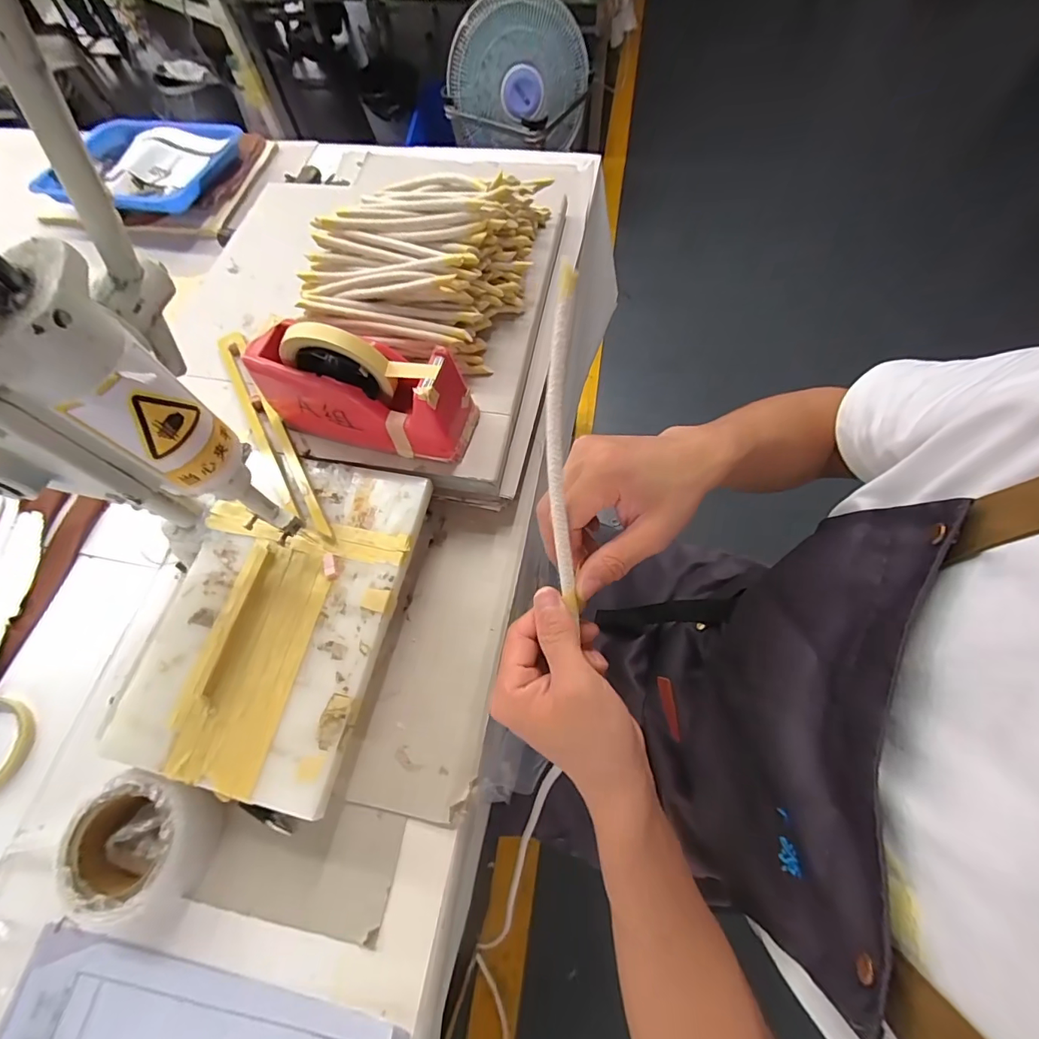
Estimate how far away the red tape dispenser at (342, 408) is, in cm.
44.5
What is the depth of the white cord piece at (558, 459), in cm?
27.5
